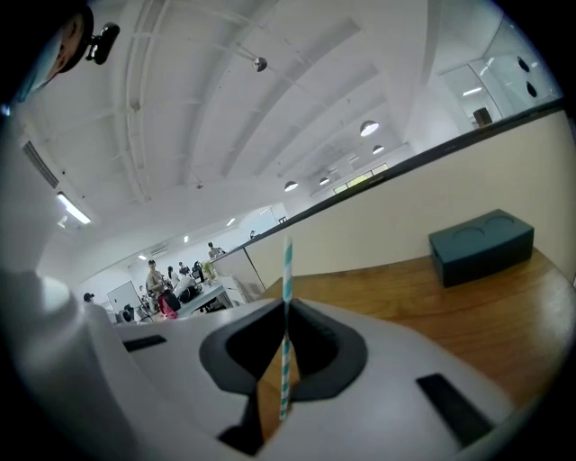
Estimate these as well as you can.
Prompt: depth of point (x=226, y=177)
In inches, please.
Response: 166.1 inches

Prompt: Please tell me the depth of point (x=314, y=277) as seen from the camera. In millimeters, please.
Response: 591 millimeters

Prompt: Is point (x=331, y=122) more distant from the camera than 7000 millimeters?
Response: nope

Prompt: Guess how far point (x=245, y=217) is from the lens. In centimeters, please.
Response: 555.5 centimeters

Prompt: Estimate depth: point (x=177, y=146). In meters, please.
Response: 2.215 meters

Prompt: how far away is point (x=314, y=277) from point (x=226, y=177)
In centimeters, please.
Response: 473.9 centimeters

